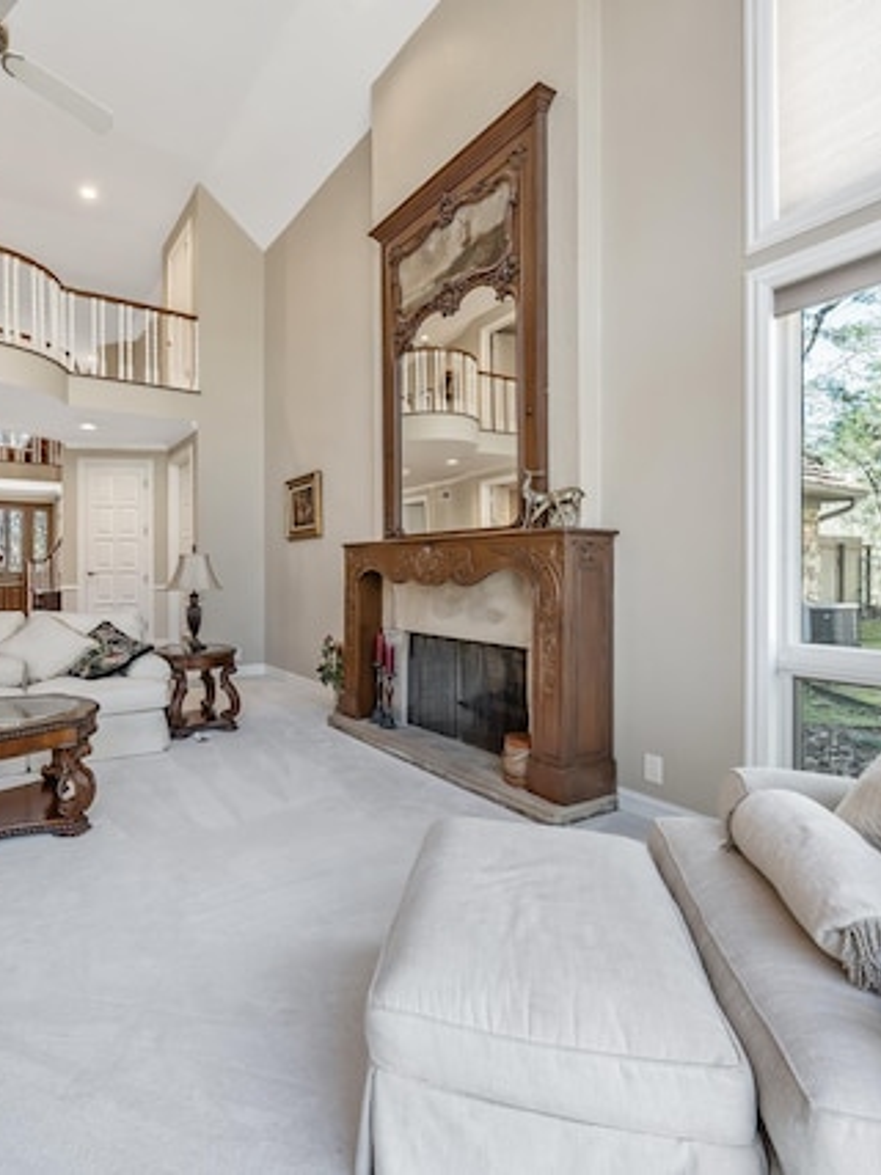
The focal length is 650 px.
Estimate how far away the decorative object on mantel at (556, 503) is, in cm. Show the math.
Opposite edges: (520, 496), (585, 496)
Actual span ≈ 30.9 cm
Span in pixels = 585 − 520 = 65 px
Depth = focal length × actual span / span in pixels = 650 × 30.9 / 65 = 309.0 cm
